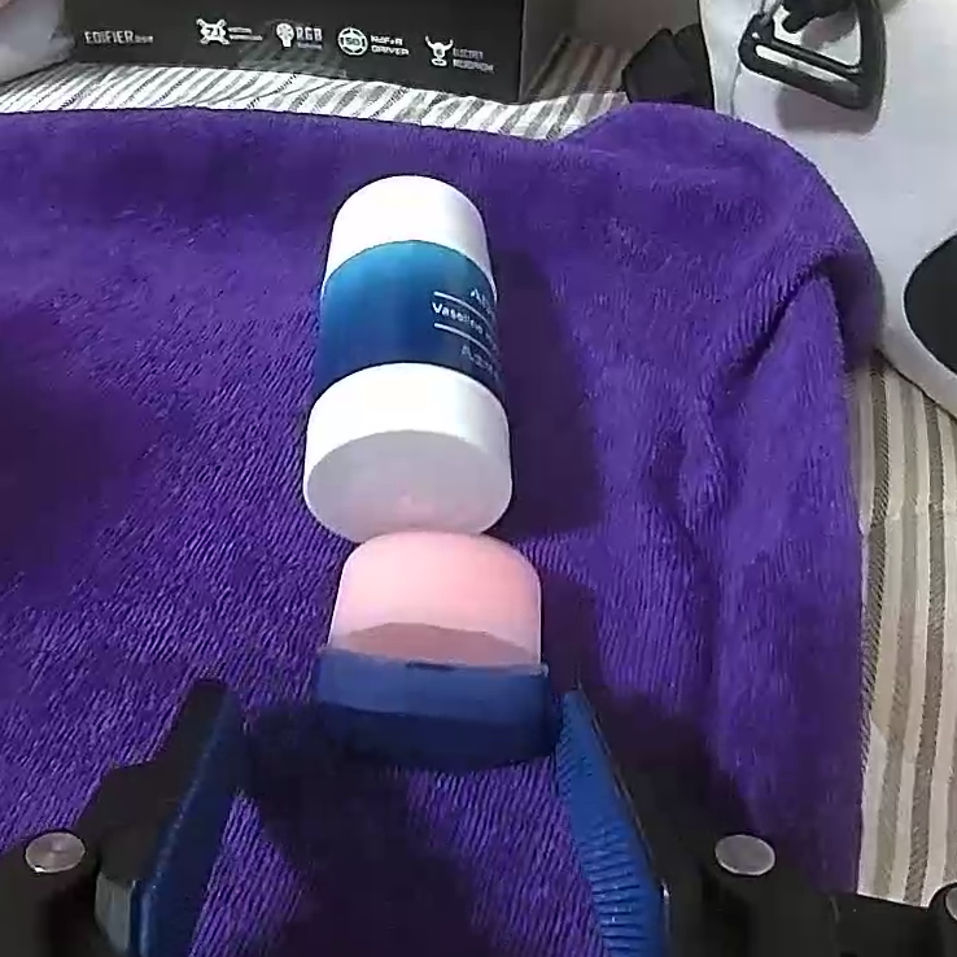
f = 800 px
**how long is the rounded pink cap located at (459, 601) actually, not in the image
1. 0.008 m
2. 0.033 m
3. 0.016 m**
2

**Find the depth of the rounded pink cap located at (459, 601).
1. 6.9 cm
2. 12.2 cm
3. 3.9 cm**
2

